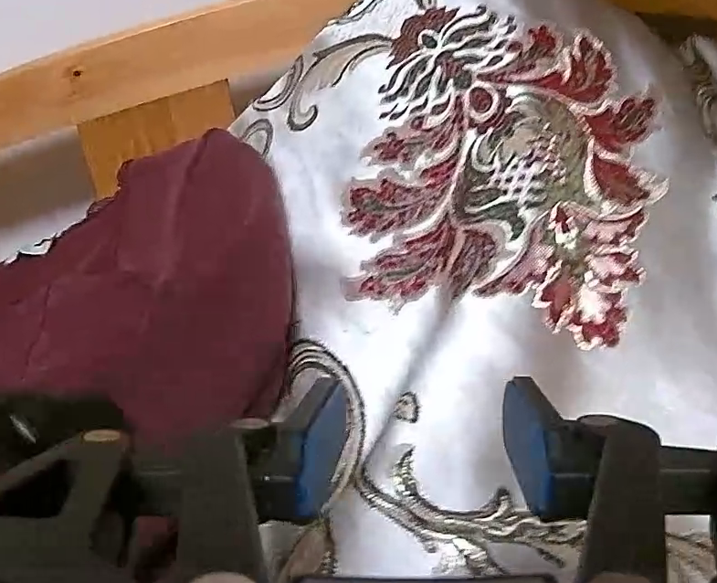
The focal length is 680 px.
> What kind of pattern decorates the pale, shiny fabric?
It has an ornate floral pattern with leaves and curling scrolls.
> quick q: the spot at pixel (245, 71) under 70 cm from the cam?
Yes.
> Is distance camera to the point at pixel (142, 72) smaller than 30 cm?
No.
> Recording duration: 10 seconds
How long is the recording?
The recording is 10 seconds long.
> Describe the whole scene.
A dark gripper with blue pads reaches over a shiny, pale fabric with an ornate red and green design. A maroon cloth lies to the left, and a light wooden frame runs behind the fabrics.
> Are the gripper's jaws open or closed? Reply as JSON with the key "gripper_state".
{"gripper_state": "open"}
